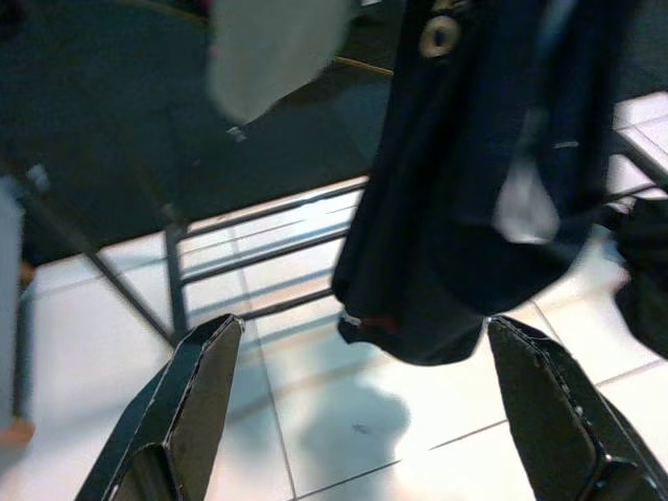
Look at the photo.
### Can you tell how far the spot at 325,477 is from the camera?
72.6 centimetres

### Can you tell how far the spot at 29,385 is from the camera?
82.9 centimetres

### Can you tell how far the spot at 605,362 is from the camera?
80.5 centimetres

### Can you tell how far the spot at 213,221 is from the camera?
101.4 centimetres

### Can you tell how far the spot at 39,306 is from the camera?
91.7 centimetres

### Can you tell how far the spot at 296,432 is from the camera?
76.6 centimetres

